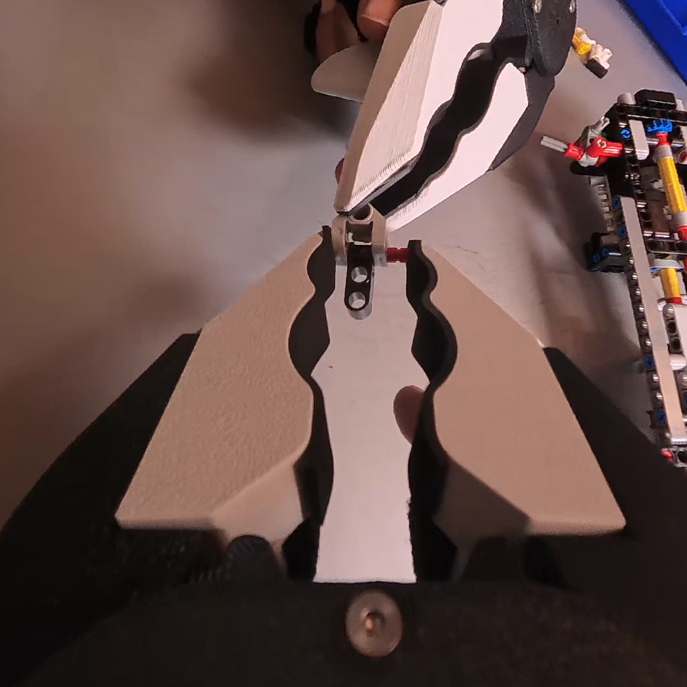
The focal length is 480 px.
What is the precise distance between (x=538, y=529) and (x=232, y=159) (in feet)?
0.648

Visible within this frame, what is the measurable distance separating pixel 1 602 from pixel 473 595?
0.053 metres

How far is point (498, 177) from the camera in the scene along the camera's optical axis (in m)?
0.262

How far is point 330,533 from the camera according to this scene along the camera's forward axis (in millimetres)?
182

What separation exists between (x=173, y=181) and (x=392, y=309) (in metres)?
0.109

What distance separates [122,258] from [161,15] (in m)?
0.132

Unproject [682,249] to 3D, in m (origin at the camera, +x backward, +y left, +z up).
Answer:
(-0.220, -0.168, 0.047)

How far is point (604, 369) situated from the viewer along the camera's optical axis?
245mm

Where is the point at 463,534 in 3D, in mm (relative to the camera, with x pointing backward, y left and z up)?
(-78, -19, -29)

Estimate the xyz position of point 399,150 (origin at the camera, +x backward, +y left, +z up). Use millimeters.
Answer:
(-130, -16, 56)

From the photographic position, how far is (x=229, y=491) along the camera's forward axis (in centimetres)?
7.1

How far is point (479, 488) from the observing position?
69 mm

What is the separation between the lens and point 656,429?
0.672ft

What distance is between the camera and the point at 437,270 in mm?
113

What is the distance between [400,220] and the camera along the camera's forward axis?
0.144 m

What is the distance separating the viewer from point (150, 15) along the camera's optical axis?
8.61 inches
